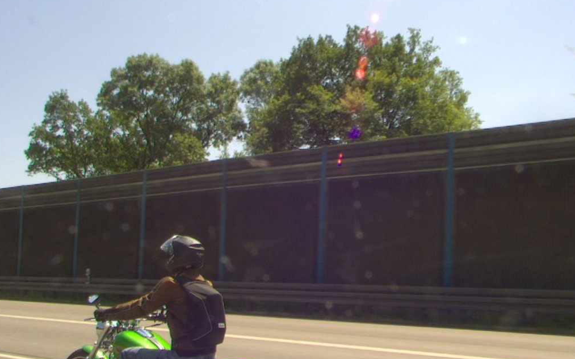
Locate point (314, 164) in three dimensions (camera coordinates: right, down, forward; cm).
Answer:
(87, -45, 1780)

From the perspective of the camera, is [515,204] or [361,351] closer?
[361,351]

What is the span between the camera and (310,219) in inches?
688

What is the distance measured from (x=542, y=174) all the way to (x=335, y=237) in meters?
6.08

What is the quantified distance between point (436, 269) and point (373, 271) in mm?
1910

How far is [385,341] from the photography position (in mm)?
10329

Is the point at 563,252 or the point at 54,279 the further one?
the point at 54,279

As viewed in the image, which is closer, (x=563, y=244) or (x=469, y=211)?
(x=563, y=244)

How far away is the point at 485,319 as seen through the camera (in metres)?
13.0

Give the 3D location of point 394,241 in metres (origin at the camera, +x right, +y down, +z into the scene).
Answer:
(3.08, 1.72, 15.77)

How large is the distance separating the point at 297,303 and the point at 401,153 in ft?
17.6

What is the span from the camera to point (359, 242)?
1642 cm

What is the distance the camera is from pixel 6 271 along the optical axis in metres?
26.3

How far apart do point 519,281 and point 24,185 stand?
22.3 metres

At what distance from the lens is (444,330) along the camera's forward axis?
1215 centimetres

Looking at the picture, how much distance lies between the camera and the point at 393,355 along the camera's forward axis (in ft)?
28.5

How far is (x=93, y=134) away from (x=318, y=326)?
156 ft

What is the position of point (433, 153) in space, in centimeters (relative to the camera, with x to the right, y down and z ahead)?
(409, -68, 1564)

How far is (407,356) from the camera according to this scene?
867cm

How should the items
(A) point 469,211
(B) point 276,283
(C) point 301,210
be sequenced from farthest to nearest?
(C) point 301,210, (B) point 276,283, (A) point 469,211

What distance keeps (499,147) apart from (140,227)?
13646mm

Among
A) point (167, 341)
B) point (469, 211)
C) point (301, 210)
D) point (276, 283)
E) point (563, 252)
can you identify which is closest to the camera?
point (167, 341)

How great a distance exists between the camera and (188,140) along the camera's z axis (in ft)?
151
